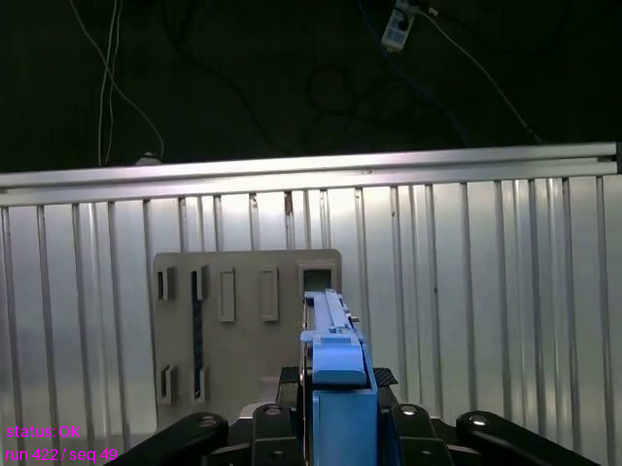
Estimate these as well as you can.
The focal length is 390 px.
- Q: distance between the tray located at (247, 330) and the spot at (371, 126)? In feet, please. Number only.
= 3
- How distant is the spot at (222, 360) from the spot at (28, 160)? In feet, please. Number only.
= 4
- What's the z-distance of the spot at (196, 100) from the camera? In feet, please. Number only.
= 4
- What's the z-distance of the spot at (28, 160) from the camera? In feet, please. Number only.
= 4
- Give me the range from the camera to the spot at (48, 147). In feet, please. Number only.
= 4
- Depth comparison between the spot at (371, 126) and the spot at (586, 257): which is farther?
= spot at (371, 126)
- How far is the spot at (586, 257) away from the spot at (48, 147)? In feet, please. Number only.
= 5
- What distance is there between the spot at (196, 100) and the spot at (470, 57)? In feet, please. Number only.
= 3
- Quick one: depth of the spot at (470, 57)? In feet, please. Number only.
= 4
